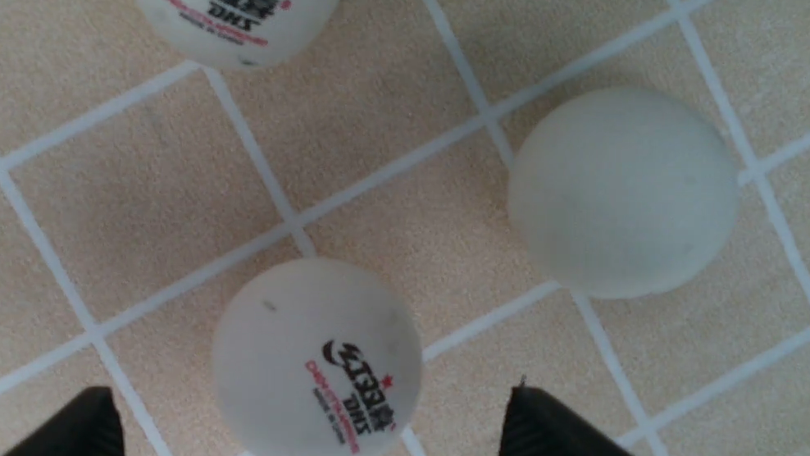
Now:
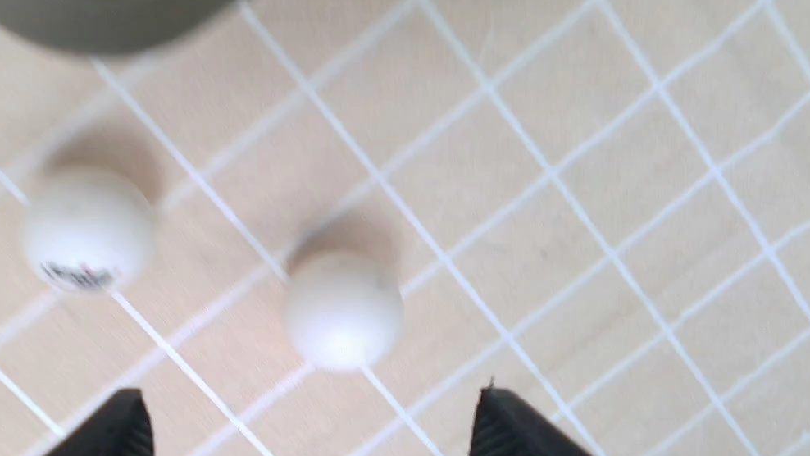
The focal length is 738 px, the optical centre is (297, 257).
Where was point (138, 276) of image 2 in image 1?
[276, 92]
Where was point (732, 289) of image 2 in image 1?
out of view
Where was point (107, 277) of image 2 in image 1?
[266, 4]
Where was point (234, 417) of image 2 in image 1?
hidden
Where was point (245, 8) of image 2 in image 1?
out of view
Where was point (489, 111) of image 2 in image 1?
out of view
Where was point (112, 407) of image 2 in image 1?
on the gripper
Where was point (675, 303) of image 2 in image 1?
out of view
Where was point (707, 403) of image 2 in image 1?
out of view
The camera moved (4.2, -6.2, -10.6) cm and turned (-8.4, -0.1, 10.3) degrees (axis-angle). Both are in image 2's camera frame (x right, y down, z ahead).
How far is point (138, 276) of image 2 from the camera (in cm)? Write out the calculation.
Same point in image 1: (276, 92)
Lens distortion: small
Corrected for the turn = (276, 92) rotated by (8.4, 0.1, -10.3) degrees = (236, -19)
Shift in y = -19 - 276 = -295 px
Pixels from centre = -19 - 257 = -276 px
Depth = (focal length * move down - pixels from centre * move ahead) / shift = (738 * (-6.2) - (-276) * (-10.6)) / (-295) = (-4575.6 - 2925.6) / (-295) = -7501.2 / (-295) = 25.4 cm
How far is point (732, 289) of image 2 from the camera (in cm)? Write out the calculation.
Same point in image 1: out of view, so can't triangulate
Estimated depth ~ 28.1 cm
